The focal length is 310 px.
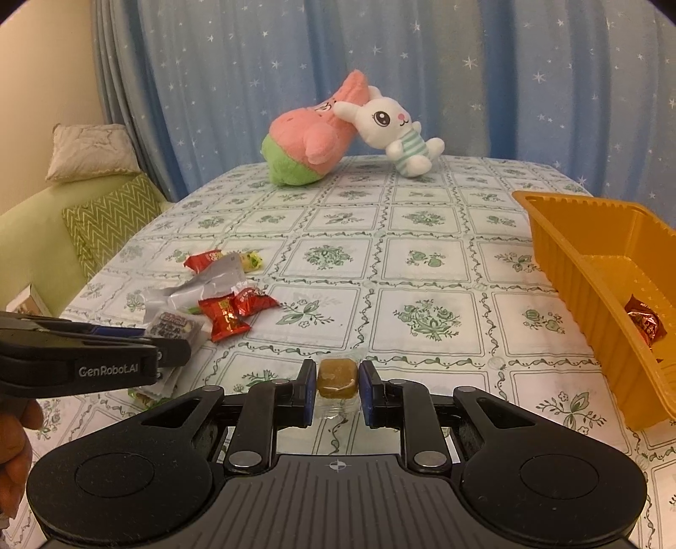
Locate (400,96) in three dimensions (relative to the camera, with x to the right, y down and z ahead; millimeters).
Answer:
(161, -490, 674)

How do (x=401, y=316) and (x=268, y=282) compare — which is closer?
(x=401, y=316)

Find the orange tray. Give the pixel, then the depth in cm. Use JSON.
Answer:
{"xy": [561, 262], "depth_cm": 20.7}

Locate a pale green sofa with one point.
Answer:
[37, 227]

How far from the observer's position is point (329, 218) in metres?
0.389

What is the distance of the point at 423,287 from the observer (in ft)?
0.866

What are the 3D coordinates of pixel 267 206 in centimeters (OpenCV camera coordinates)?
(-10.4, -12.8, 45.5)

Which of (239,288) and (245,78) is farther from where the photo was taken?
(245,78)

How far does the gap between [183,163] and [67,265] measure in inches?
25.24

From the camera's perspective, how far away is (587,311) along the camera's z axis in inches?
6.92

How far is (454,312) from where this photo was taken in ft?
0.771

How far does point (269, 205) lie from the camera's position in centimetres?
45.8

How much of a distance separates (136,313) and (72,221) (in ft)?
3.255

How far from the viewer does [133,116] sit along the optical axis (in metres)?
1.012

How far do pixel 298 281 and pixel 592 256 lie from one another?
12.86 inches

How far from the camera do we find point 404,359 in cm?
20.6

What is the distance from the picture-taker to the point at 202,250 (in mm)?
371

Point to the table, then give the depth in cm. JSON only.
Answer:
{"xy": [422, 262], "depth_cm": 29.5}

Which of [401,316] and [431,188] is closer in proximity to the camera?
[401,316]

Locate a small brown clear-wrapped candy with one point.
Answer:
(336, 376)

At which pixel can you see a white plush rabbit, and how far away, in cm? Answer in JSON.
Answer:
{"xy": [393, 127], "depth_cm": 45.2}

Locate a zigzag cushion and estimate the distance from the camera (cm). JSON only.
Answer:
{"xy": [110, 215], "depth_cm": 92.5}

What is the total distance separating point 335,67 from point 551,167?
0.622 m
